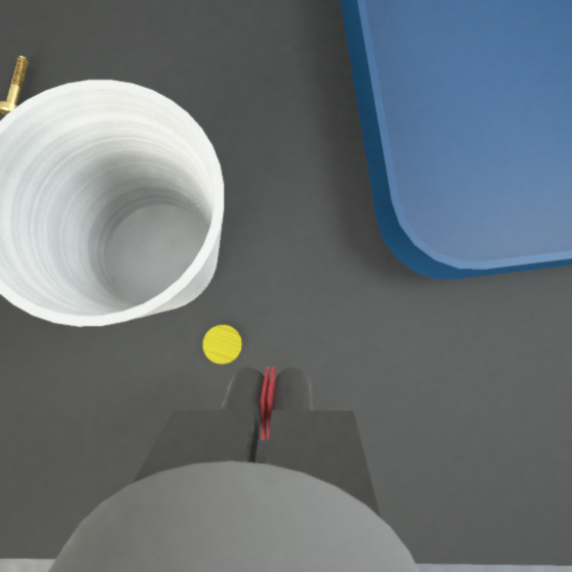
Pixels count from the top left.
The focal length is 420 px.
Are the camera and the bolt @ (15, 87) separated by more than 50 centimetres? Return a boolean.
False
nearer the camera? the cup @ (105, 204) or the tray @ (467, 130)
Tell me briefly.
Looks like the cup.
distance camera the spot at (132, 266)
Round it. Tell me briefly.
About 21 centimetres from the camera.
